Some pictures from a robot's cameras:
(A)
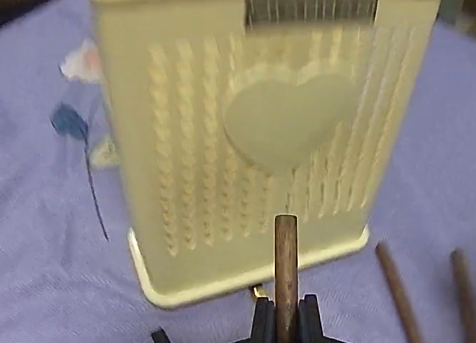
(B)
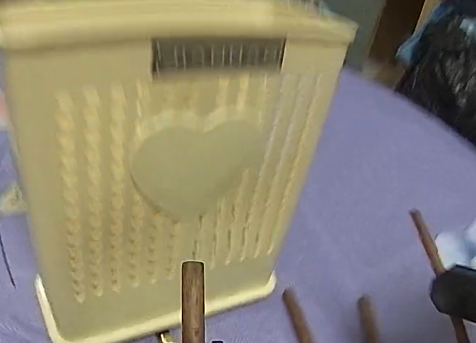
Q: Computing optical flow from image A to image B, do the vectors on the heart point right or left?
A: left
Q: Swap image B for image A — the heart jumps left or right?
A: right
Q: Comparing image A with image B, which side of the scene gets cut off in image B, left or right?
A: left
